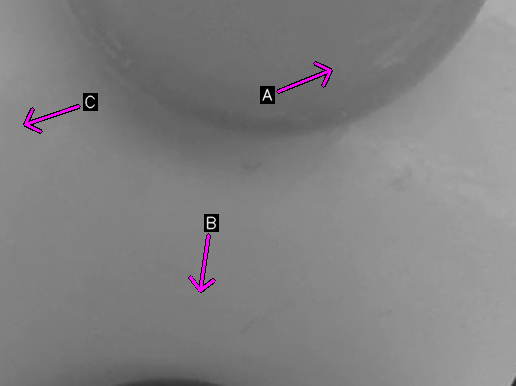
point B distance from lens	89mm
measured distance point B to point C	33mm
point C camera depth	83mm
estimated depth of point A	69mm
